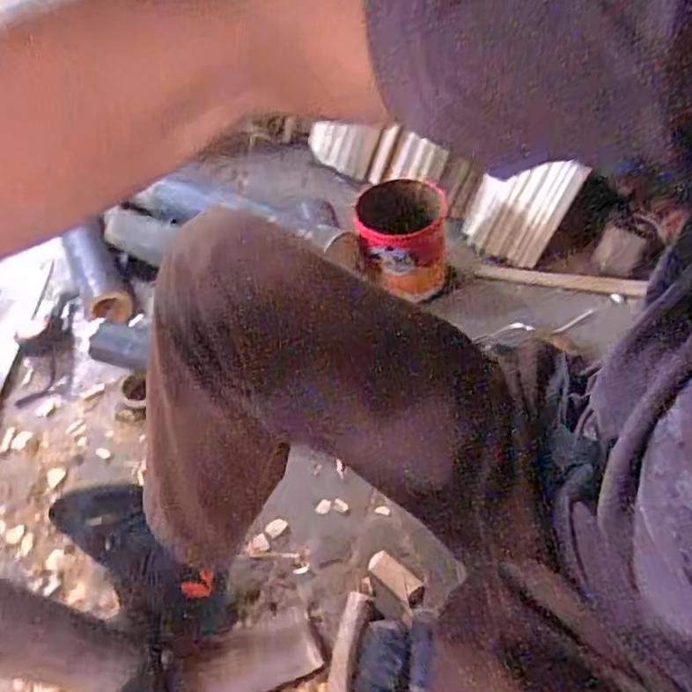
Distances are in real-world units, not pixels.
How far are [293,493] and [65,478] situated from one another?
0.349 metres

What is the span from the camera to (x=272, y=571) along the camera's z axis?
76.5cm

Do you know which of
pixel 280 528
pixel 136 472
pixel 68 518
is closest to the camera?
pixel 68 518

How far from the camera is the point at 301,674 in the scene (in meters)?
0.679

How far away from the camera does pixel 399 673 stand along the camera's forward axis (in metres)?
0.650

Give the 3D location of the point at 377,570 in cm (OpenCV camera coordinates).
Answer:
(3.8, 27.5, 74.6)

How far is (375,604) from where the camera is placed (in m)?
0.711

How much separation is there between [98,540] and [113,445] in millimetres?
261

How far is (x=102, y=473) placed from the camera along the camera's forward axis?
0.906 metres

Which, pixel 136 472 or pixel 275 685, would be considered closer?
pixel 275 685

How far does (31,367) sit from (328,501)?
56.7 centimetres

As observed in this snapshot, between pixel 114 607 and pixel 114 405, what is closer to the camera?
pixel 114 607

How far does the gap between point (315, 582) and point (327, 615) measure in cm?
4.3

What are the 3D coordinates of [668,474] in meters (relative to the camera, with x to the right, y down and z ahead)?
(0.142, 0.056, 0.267)

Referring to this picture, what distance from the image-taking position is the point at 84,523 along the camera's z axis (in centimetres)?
67.2

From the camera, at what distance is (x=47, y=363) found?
1.023 m

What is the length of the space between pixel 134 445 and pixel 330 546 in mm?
344

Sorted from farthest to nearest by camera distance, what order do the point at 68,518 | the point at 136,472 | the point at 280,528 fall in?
the point at 136,472, the point at 280,528, the point at 68,518

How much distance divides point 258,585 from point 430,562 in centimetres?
21.5

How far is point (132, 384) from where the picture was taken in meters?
0.986

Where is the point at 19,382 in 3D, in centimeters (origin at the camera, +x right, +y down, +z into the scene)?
(-54.5, 6.1, 101.7)

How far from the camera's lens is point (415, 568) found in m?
0.736

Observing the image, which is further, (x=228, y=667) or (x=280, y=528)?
(x=280, y=528)
